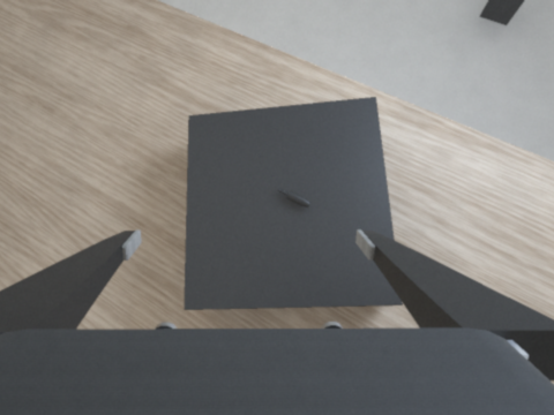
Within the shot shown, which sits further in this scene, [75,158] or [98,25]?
[98,25]

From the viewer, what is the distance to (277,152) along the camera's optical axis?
43.5 centimetres

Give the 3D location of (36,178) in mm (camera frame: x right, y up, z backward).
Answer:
(-393, 48, -549)

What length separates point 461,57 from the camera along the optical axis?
5.122 ft

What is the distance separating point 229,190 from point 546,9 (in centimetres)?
185.5

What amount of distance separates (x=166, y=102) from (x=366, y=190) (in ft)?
1.161

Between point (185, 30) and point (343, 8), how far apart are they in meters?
1.332

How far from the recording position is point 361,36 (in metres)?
1.629

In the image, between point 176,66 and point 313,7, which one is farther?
point 313,7

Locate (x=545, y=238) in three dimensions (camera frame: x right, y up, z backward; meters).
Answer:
(0.334, -0.038, -0.466)

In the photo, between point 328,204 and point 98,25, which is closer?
point 328,204

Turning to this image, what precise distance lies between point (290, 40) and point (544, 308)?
5.024 ft

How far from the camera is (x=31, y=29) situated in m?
0.627

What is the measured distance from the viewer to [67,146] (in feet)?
1.832

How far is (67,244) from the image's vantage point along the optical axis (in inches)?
20.32

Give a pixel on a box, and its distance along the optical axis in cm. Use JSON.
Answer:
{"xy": [274, 231], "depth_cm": 41.1}

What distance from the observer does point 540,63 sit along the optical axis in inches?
59.95

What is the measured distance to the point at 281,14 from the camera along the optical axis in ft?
5.571
